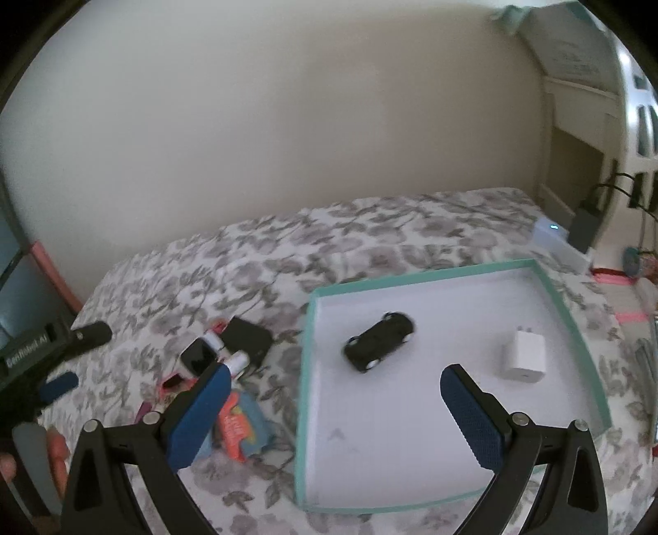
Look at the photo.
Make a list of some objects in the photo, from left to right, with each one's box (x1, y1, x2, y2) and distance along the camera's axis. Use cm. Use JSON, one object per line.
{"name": "orange and blue packet", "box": [218, 390, 273, 462], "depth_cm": 20.2}
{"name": "small white cylinder", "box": [223, 351, 250, 377], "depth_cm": 23.7}
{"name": "white board with teal frame", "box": [295, 260, 611, 514], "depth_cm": 18.8}
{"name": "black toy car", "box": [343, 312, 415, 373], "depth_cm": 22.7}
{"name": "white charger adapter", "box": [502, 328, 546, 383], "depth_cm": 17.6}

